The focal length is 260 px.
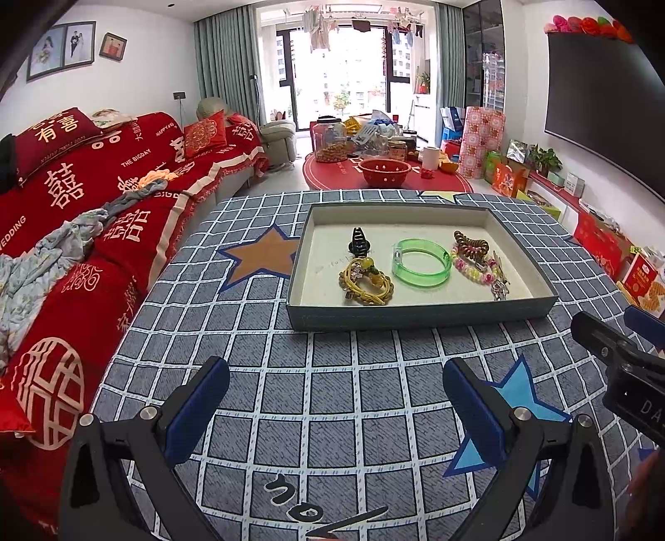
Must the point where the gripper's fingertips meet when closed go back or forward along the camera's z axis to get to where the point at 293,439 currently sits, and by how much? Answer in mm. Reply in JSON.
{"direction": "forward", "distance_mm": 32}

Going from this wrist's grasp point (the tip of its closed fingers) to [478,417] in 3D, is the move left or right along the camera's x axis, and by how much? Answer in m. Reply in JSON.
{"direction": "right", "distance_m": 0.050}

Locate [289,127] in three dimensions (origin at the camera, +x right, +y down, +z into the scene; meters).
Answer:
(-0.453, -1.549, 2.173)

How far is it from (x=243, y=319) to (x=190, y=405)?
7.46 inches

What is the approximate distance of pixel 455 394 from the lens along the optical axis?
0.295 feet

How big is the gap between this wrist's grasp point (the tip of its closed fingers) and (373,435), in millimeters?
85

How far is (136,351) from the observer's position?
0.220m

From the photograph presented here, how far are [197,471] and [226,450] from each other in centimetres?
3.3

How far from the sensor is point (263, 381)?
200mm

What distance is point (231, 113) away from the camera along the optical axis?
7.247ft

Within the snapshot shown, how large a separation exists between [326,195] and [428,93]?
13.943 ft

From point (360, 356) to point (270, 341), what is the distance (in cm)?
8.4

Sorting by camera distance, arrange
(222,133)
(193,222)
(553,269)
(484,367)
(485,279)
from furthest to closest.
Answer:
(222,133) > (193,222) > (553,269) > (485,279) > (484,367)

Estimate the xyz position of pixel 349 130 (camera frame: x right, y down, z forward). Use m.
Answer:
(0.083, -0.941, 1.361)

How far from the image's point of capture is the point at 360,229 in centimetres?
29.8

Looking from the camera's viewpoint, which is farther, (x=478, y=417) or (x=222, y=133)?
(x=222, y=133)

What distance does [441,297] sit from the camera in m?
0.258

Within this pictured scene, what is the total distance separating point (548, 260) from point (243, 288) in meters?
0.449

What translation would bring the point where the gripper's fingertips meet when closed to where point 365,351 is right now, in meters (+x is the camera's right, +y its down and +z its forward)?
(0.027, 0.024, 0.089)

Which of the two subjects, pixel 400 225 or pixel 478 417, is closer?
pixel 478 417

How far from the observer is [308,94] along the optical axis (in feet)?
11.745

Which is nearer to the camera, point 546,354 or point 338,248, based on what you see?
point 546,354

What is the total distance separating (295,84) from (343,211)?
4.619 meters

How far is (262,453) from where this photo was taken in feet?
0.502

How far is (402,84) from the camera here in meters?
3.415

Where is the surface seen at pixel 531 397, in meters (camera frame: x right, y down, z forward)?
(0.173, 0.099, 0.162)

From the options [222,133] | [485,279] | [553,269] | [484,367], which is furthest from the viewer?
[222,133]
